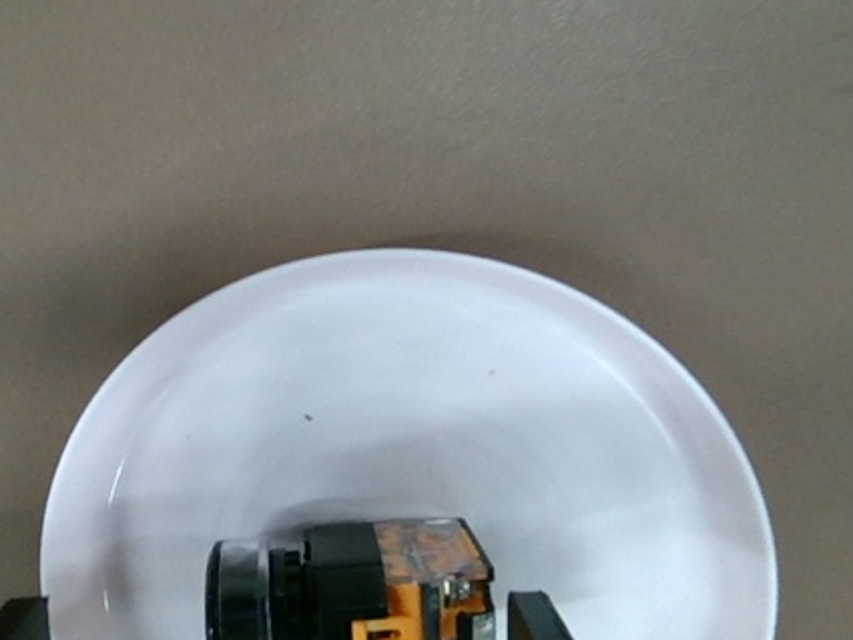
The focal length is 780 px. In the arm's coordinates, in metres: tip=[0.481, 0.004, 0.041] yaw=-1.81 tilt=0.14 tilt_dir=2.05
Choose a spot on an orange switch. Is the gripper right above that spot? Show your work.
Orange switch: pixel (346, 608)
Spot straight below the gripper: (296, 544)
Gap right in the picture ≈ 0.013 m
Gap up in the picture ≈ -0.008 m
Picture right, in the arm's axes = (cos(yaw), sin(yaw)) = (cos(-1.81), sin(-1.81)) = (-0.237, -0.972)
Picture up, in the arm's axes = (-sin(yaw), cos(yaw)) = (0.972, -0.237)
Move = gap right × picture right + gap up × picture up = 0.013 × (-0.237, -0.972) + (-0.008) × (0.972, -0.237) = (-0.011, -0.011) m
New position = tip + move = (0.481, 0.004) + (-0.011, -0.011) = (0.470, -0.007) m
Length of the move = √((-0.011)² + (-0.011)²) = 0.016 m
Lined up (within 0.02 m)? 0.016 < 0.02, so yes
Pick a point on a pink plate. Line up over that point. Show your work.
Pink plate: pixel (406, 364)
Spot straight below the gripper: (296, 544)
Gap right in the picture ≈ 0.026 m
Gap up in the picture ≈ 0.041 m
Picture right, in the arm's axes = (cos(yaw), sin(yaw)) = (cos(-1.81), sin(-1.81)) = (-0.237, -0.972)
Picture up, in the arm's axes = (-sin(yaw), cos(yaw)) = (0.972, -0.237)
Move = gap right × picture right + gap up × picture up = 0.026 × (-0.237, -0.972) + 0.041 × (0.972, -0.237) = (0.034, -0.035) m
New position = tip + move = (0.481, 0.004) + (0.034, -0.035) = (0.515, -0.031) m
Length of the move = √(0.034² + (-0.035)²) = 0.049 m
Lined up to begin with (within 0.02 m)? 0.049 ≥ 0.02, so no
